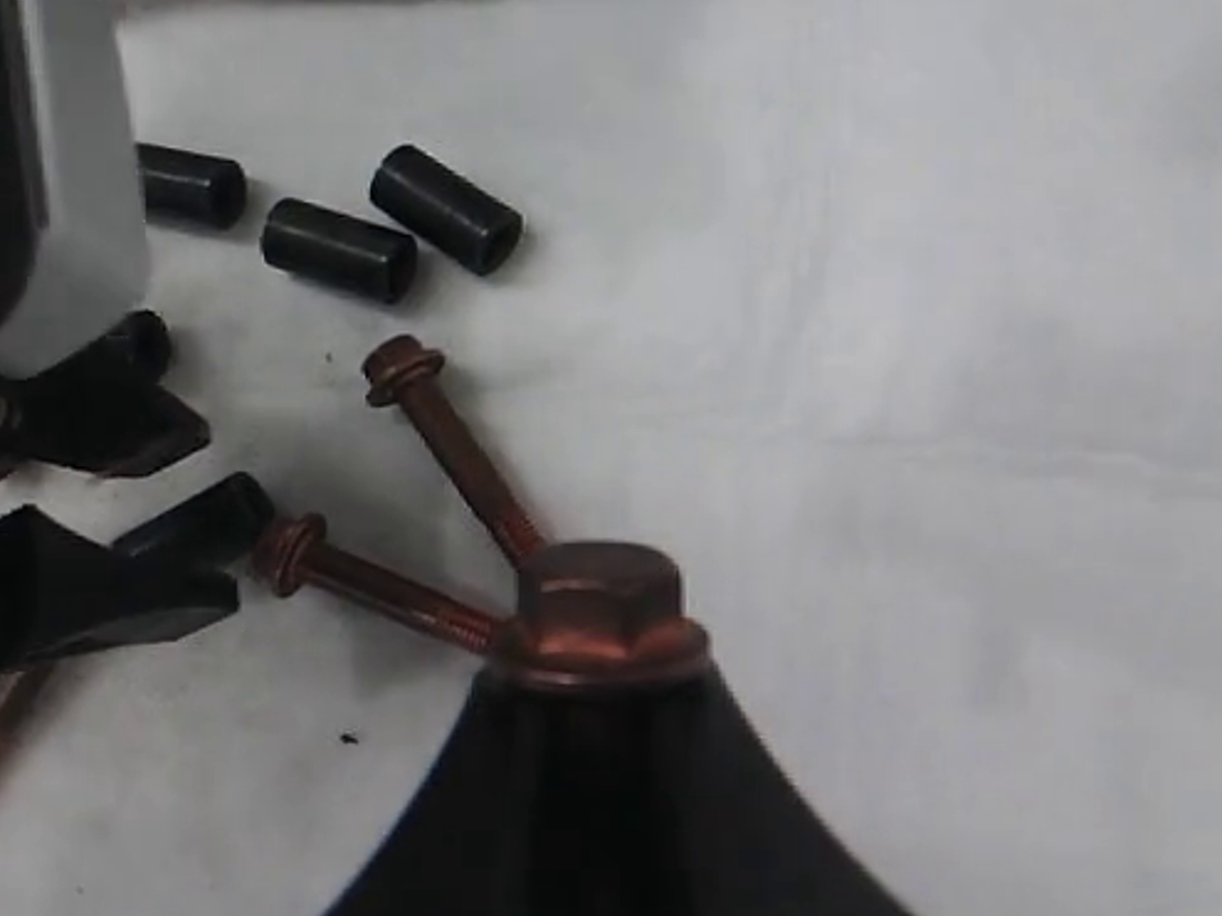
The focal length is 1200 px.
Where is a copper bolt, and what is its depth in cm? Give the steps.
Position in the image: (401, 371)
Edge pixels: (379, 346), (535, 525)
Size in pixels = sqrt((535 - 379)^2 + (525 - 346)^2) = 237 px
Real size: about 5.4 cm
Depth = focal length * real size / size in pixels = 1200 * 5.4 / 237 = 27.3 cm
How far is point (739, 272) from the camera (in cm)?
27.7
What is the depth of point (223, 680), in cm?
28.1
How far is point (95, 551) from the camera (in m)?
0.22
